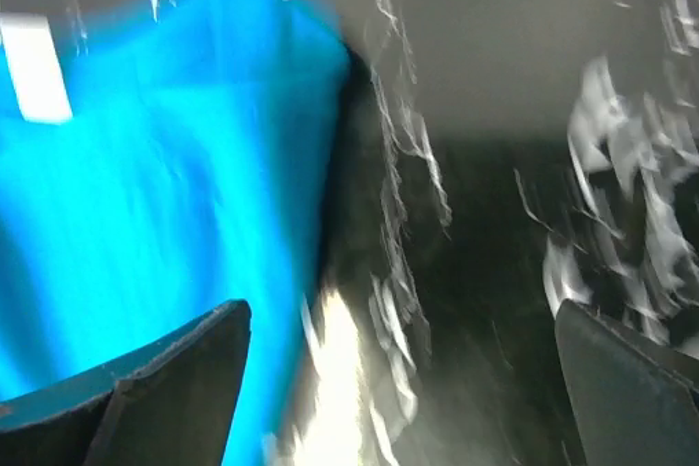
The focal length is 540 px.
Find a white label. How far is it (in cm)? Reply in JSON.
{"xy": [36, 73], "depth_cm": 20.8}
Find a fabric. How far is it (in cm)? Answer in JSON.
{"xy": [119, 220], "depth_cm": 20.3}
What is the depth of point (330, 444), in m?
0.189
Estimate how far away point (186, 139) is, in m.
0.187
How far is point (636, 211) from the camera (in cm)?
15.4
